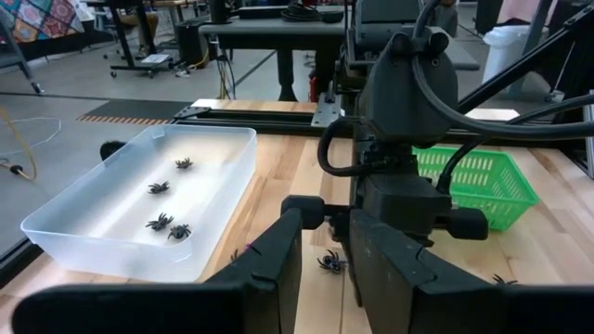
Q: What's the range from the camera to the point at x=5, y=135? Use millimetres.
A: 2574 millimetres
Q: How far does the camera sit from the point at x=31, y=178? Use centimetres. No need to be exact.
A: 201 centimetres
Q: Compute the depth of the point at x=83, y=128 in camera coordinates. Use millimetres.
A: 2668 millimetres
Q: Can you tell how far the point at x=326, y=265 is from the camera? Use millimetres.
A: 326 millimetres
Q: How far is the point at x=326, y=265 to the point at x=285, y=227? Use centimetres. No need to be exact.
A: 26 centimetres
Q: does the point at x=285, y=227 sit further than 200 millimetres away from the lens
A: no
